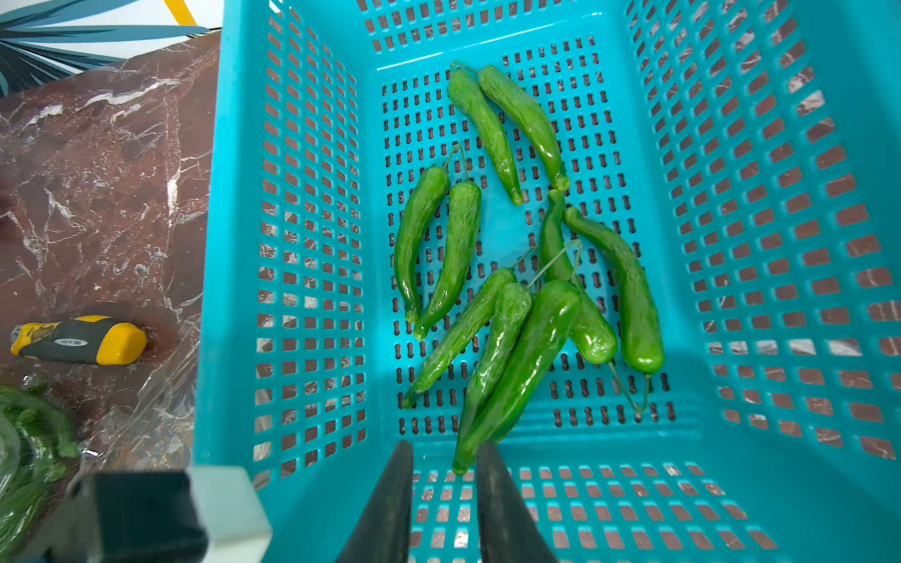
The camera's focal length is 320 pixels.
Compared with the teal basket at x=724, y=112, the pepper at x=505, y=92 sits to the left in the photo.
Since the yellow-and-black tool handle at x=95, y=338 won't move, the teal basket at x=724, y=112 must go to the left in the image to meet it.
In terms of distance from the viewer, the yellow-and-black tool handle at x=95, y=338 is, compared with the teal basket at x=724, y=112, farther.
Toward the pepper at x=505, y=92, the yellow-and-black tool handle at x=95, y=338 must move in the image in this vertical direction: up.
The vertical direction in the picture that takes the yellow-and-black tool handle at x=95, y=338 to the teal basket at x=724, y=112 is up.
